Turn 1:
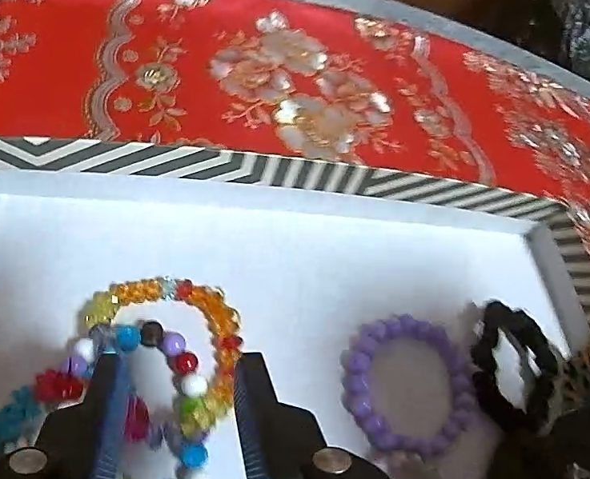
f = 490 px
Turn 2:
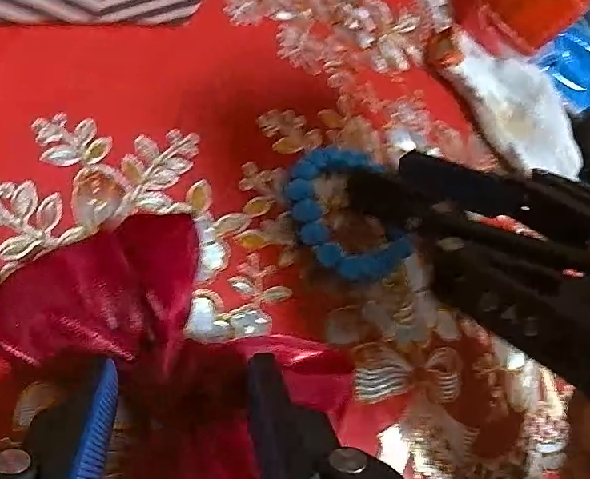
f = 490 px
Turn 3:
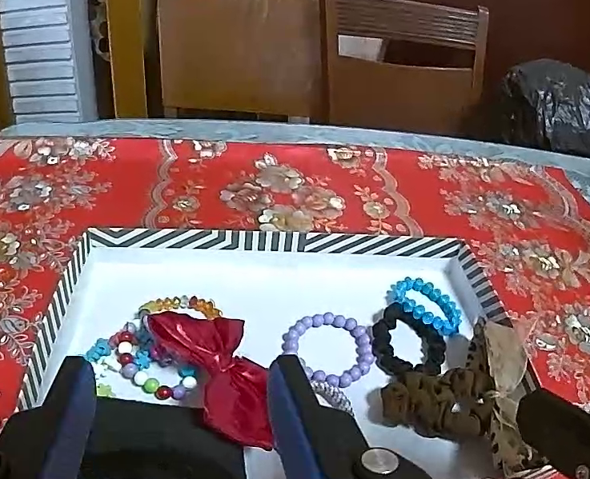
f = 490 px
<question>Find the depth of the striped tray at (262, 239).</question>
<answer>about 16.1 in</answer>
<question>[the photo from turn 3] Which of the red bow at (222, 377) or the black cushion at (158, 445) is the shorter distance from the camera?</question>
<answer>the black cushion</answer>
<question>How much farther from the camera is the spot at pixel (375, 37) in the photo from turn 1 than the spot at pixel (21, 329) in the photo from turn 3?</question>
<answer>3.2 in</answer>
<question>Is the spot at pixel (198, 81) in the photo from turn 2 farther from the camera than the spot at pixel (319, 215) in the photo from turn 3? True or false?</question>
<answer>false</answer>
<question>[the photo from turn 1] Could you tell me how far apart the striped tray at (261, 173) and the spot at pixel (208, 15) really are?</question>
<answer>about 7.7 in</answer>
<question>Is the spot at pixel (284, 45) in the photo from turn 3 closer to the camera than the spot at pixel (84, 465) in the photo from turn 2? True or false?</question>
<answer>false</answer>
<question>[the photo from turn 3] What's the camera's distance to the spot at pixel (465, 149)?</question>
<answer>about 27.8 in</answer>
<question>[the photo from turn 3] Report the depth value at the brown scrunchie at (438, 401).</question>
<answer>about 12.0 in</answer>
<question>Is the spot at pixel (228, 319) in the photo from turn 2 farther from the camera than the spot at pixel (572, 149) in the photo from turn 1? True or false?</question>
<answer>false</answer>
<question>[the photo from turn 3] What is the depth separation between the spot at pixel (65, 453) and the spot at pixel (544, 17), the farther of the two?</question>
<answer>about 39.4 in</answer>
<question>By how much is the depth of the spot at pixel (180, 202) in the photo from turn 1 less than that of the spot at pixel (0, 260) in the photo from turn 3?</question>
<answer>6.4 in</answer>
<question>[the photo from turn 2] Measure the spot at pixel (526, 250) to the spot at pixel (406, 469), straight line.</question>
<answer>about 3.8 in</answer>
